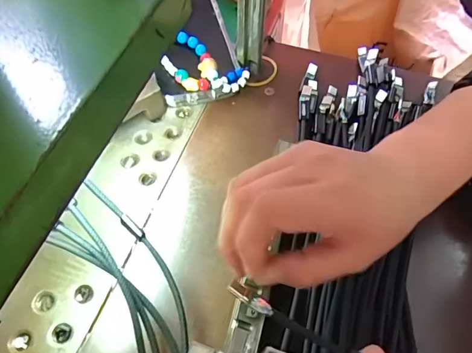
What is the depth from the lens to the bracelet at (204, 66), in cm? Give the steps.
Opposite edges: (175, 39), (246, 83)
Real size across the line of sight ~ 7.3 cm
Size in the image = sqrt((246 - 175)**2 + (83 - 39)**2) = 84 px
Focal length ~ 410 px
Depth = focal length * real size / size in the image = 410 * 7.3 / 84 = 35.6 cm
